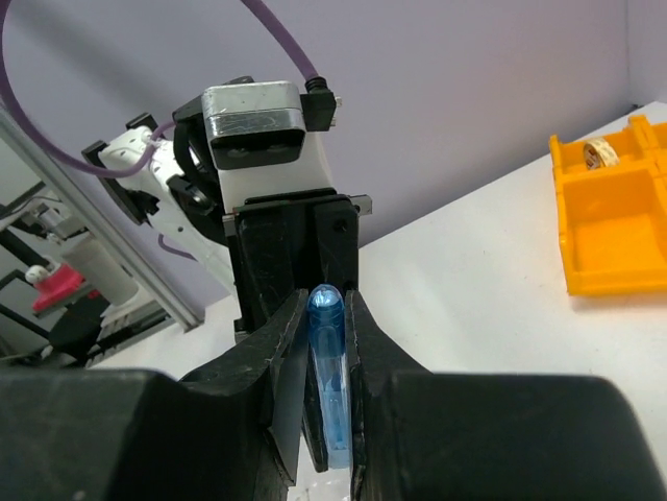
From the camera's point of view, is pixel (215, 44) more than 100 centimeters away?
Nope.
